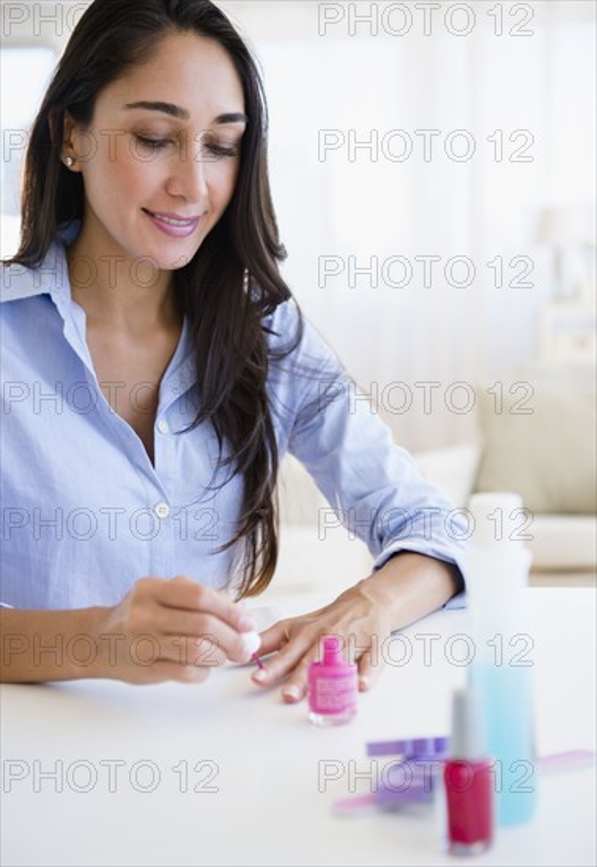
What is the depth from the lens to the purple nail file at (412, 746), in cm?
85.9
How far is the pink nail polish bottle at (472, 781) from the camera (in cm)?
72.4
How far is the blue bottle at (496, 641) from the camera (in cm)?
77.3
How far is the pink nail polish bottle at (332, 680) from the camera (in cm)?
98.9
